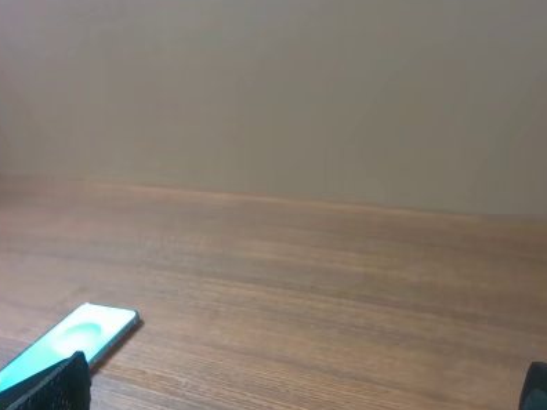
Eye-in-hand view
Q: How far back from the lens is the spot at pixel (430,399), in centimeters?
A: It's 31.1 cm away.
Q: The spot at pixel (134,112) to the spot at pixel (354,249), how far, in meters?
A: My estimate is 0.424 m.
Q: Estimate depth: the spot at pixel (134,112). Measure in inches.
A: That's 28.7 in.
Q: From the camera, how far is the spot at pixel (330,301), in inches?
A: The camera is 17.0 in from the spot at pixel (330,301).
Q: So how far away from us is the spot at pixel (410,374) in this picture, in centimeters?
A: Looks like 33.5 cm.
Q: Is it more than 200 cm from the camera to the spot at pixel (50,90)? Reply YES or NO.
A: NO
